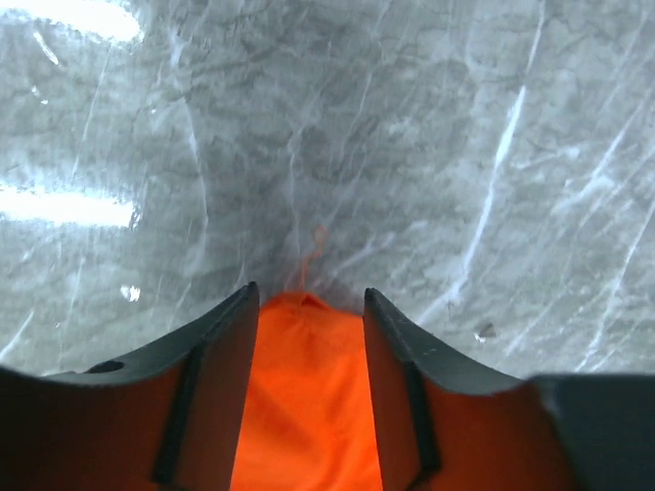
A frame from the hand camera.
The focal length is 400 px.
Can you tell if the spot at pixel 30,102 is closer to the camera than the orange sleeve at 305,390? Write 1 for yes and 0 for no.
1

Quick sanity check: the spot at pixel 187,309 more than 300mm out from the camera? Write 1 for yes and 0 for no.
0

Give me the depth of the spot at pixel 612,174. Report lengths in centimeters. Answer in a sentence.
Measured from the camera, the spot at pixel 612,174 is 19.4cm away.

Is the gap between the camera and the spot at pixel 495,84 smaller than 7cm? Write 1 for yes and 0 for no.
0

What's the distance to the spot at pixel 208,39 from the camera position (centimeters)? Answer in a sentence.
Looking through the camera, the spot at pixel 208,39 is about 12.1cm away.

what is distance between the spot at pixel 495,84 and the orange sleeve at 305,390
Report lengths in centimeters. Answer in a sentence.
The actual distance between the spot at pixel 495,84 and the orange sleeve at 305,390 is close to 16.1cm.

